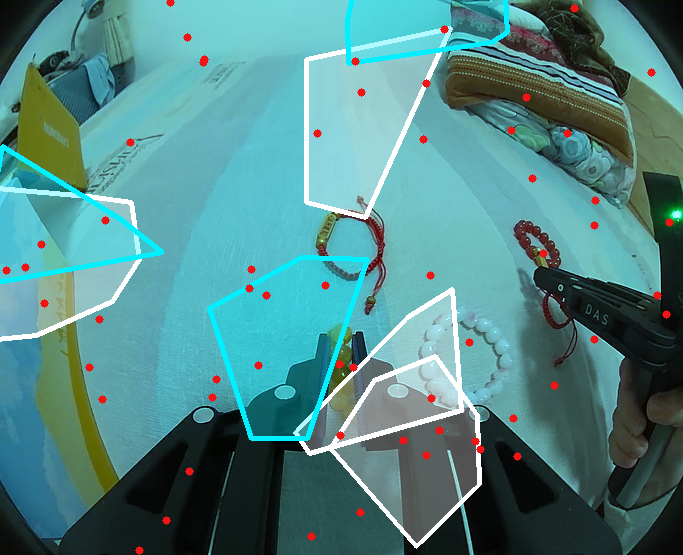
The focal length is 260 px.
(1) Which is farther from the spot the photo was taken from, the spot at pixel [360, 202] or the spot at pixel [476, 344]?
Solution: the spot at pixel [360, 202]
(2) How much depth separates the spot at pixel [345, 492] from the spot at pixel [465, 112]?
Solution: 502 millimetres
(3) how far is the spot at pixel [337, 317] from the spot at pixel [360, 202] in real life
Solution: 123 millimetres
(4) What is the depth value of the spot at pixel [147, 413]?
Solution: 112 millimetres
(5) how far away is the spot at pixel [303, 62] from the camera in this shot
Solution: 679 millimetres
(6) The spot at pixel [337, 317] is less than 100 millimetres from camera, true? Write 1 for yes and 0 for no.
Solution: 0
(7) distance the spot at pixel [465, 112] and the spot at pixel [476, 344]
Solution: 765 millimetres
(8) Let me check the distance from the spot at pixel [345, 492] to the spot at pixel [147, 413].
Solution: 125 millimetres
